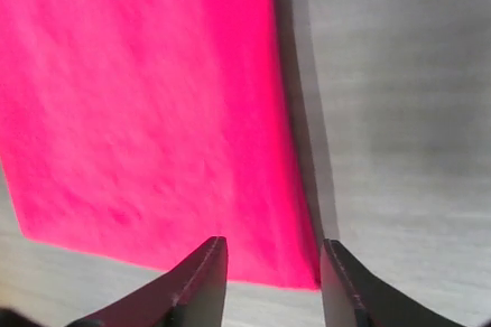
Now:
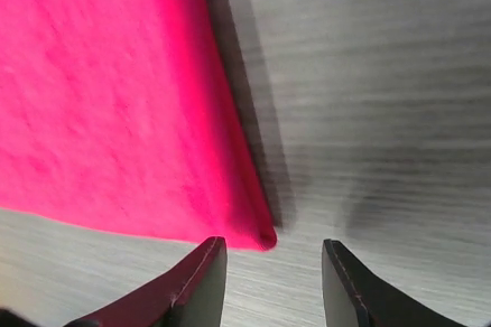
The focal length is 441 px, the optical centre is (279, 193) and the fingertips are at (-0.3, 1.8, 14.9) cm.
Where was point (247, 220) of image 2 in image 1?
[305, 266]
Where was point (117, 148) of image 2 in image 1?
[200, 206]
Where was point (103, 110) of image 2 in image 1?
[192, 176]
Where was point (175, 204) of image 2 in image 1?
[248, 253]
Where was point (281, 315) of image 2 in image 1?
out of view
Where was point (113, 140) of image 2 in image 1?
[197, 199]
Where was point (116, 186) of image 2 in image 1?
[193, 236]
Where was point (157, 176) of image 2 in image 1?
[235, 229]
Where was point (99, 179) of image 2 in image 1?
[178, 230]
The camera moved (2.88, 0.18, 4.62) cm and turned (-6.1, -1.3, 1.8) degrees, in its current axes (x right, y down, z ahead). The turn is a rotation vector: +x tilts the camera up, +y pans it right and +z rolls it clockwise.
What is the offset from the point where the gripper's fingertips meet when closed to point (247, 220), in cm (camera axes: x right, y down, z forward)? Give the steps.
Match in image 1: (305, 266)
Lens distortion: small
Without the rotation = (305, 266) rotated by (6.1, 1.3, -1.8) degrees = (316, 218)
Parallax in x = 316 - 247 = 69 px
Pixels from centre = 316 - 279 = 37 px
Depth = (focal length * move right - pixels from centre * move ahead) / parallax = (441 * 2.88 - 37 * 4.62) / 69 = (1270.08 - 170.94) / 69 = 1099.14 / 69 = 15.9 cm
Right of the camera = (x - centre x) * depth / focal length = (247 - 279) * 15.9 / 441 = -1.2 cm
Down from the camera = (y - centre y) * depth / focal length = (220 - 193) * 15.9 / 441 = 1.0 cm
From the fingertips = (right, down, depth) - fingertips = (-1.2, 1.0, 15.9) - (-0.3, 1.8, 14.9) = (-0.9, -0.8, 1.0) cm
Between the fingers? maybe
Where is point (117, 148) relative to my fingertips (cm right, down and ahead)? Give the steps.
Match in image 1: (200, 206)
Lens distortion: small
Without the rotation = (200, 206) rotated by (6.1, 1.3, -1.8) degrees = (210, 161)
Parallax in x = 210 - 117 = 93 px
Pixels from centre = 210 - 279 = -69 px
Depth = (focal length * move right - pixels from centre * move ahead) / parallax = (441 * 2.88 - (-69) * 4.62) / 93 = (1270.08 - (-318.78)) / 93 = 1588.86 / 93 = 17.1 cm
Right of the camera = (x - centre x) * depth / focal length = (117 - 279) * 17.1 / 441 = -6.3 cm
Down from the camera = (y - centre y) * depth / focal length = (148 - 193) * 17.1 / 441 = -1.7 cm
From the fingertips = (right, down, depth) - fingertips = (-6.3, -1.7, 17.1) - (-0.3, 1.8, 14.9) = (-6.0, -3.5, 2.2) cm
Between the fingers? no
